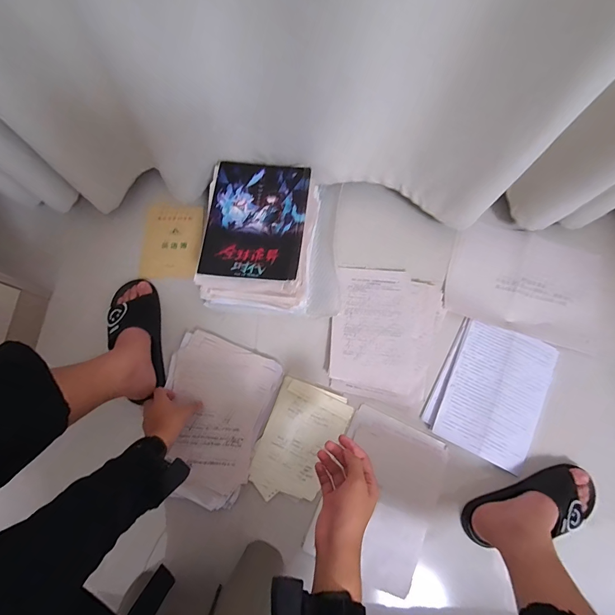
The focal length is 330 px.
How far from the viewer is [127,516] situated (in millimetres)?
435

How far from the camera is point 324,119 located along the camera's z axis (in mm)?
681

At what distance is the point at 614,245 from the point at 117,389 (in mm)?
1143

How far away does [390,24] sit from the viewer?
556 mm

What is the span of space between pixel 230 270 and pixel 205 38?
38.1cm

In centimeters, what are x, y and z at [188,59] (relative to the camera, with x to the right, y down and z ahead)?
(-20.1, -41.9, 56.2)

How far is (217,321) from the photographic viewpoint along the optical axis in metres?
0.775

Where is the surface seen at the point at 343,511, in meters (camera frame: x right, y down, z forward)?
(0.043, 0.249, 0.406)

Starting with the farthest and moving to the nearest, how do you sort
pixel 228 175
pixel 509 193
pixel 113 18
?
pixel 509 193 > pixel 228 175 > pixel 113 18

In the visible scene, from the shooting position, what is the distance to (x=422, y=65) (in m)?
0.578

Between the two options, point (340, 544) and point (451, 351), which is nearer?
point (340, 544)

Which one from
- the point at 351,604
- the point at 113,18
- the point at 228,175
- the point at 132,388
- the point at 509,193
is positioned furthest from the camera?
the point at 509,193

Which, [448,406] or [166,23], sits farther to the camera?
[448,406]

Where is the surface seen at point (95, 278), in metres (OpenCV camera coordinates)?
(-0.469, -0.064, 0.735)

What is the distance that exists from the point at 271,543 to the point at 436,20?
0.962 metres

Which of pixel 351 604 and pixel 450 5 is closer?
pixel 351 604

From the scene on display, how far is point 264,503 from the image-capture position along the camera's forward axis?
66.2cm

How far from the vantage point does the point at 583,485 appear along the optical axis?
2.124 feet

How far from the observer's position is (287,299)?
70.0 centimetres

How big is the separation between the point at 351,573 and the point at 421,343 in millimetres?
462

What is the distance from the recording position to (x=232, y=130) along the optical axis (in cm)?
69.0

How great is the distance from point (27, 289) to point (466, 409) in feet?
3.115

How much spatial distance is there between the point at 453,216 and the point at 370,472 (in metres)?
0.559
